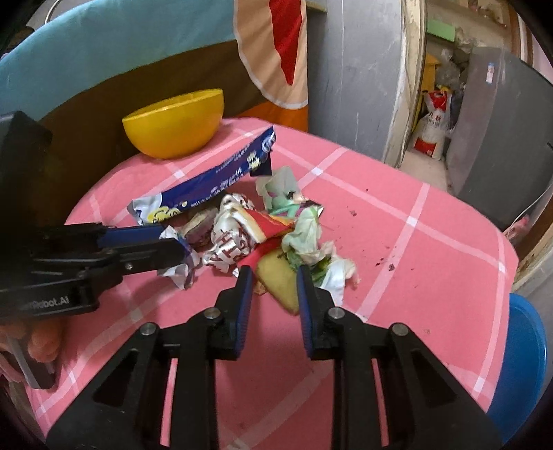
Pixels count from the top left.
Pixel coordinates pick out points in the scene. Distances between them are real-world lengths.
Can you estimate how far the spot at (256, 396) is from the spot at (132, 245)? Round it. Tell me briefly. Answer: roughly 0.11 m
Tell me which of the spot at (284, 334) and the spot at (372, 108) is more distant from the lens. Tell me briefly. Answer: I'd go with the spot at (372, 108).
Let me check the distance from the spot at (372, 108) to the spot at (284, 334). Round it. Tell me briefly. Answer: About 0.58 m, straight-line.
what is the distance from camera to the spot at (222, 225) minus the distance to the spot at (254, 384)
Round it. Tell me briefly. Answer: Roughly 0.05 m.
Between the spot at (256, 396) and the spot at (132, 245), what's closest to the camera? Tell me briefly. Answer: Going with the spot at (256, 396).
